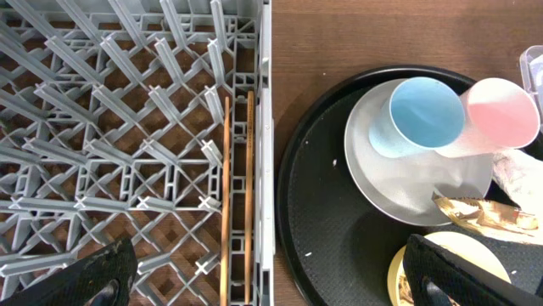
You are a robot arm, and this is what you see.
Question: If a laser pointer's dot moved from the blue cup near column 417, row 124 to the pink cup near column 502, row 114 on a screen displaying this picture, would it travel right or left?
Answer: right

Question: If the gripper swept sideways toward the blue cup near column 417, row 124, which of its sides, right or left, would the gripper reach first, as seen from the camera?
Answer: left

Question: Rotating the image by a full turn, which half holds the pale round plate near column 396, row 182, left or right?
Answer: right

